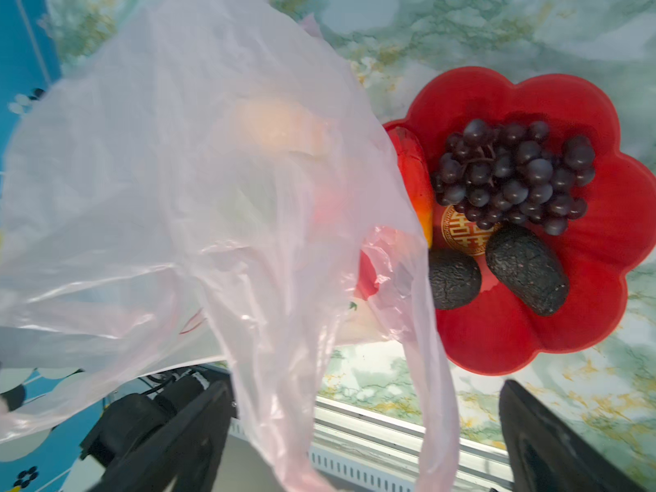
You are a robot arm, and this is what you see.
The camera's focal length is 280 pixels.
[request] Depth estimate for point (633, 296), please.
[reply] Approximately 225 mm
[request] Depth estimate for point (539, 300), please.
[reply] Approximately 212 mm
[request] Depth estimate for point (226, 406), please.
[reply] Approximately 105 mm
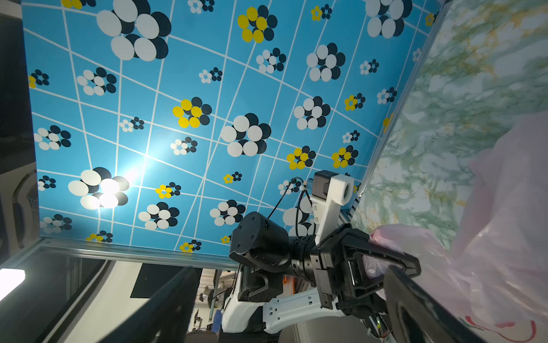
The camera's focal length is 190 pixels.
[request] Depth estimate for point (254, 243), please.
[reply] Approximately 240 mm
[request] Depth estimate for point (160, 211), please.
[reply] Approximately 650 mm
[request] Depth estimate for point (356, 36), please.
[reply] Approximately 567 mm
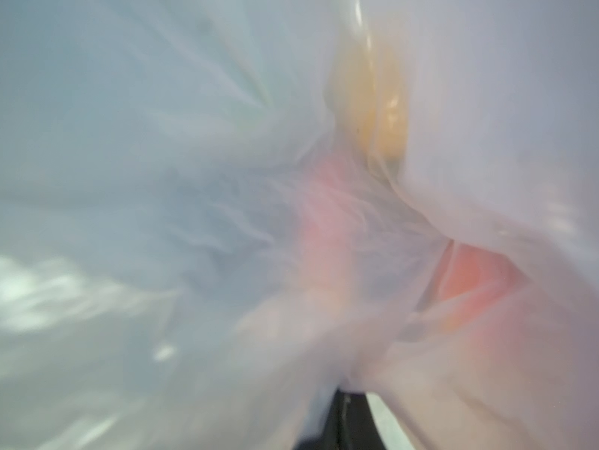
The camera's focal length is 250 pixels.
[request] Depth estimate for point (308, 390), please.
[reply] Approximately 77 mm
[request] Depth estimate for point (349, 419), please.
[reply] Approximately 62 mm
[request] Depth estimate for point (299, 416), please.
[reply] Approximately 68 mm
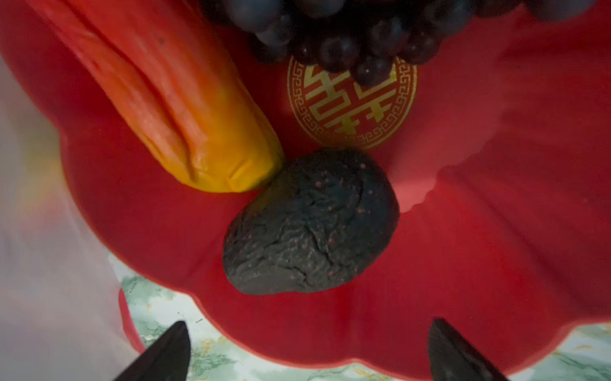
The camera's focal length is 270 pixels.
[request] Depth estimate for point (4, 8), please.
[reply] Approximately 90 mm
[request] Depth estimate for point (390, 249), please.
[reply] Approximately 143 mm
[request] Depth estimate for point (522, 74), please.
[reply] Approximately 111 mm
